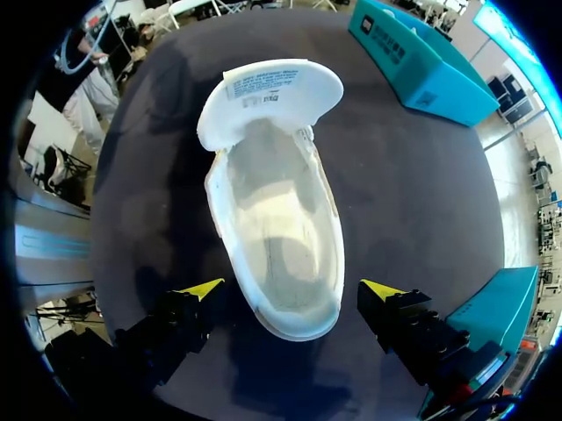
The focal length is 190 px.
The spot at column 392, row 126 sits 25.7 cm from the camera.
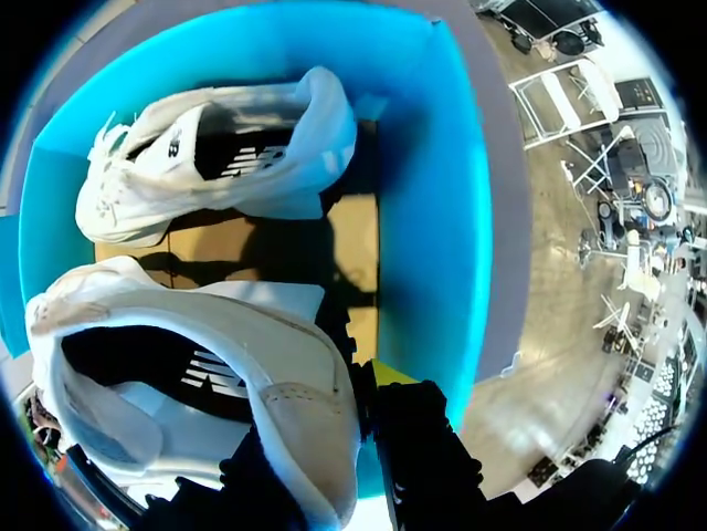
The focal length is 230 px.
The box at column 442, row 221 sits 10.9 cm from the camera.
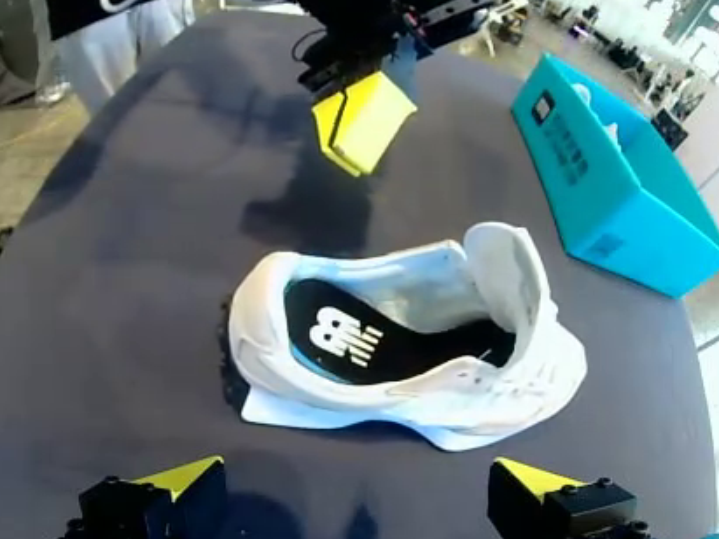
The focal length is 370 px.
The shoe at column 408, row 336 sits 23.8 cm from the camera.
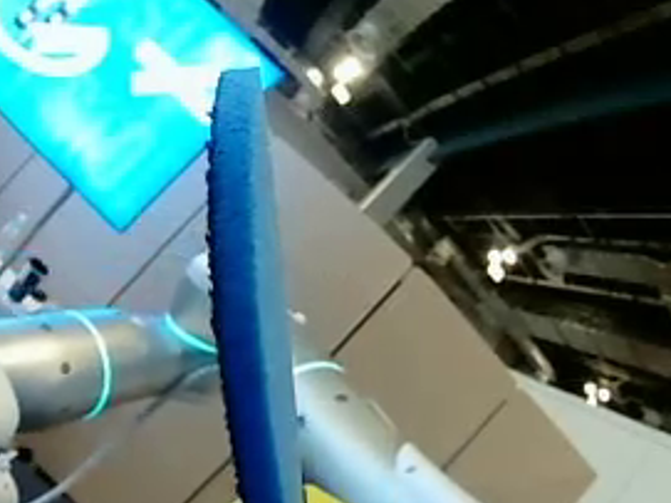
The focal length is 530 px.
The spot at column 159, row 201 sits 204.5 cm from the camera.
